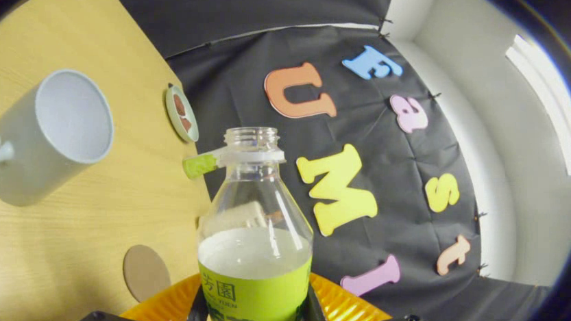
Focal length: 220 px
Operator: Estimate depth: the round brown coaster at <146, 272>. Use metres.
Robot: Depth: 0.234 metres.
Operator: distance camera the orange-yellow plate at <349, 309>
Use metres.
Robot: Looks like 0.083 metres.
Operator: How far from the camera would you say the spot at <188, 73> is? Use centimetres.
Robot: Its depth is about 88.0 centimetres.
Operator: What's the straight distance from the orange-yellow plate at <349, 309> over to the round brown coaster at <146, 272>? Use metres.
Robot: 0.299 metres
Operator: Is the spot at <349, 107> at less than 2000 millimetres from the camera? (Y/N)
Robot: Y
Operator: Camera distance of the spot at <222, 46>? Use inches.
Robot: I'd estimate 36.3 inches.
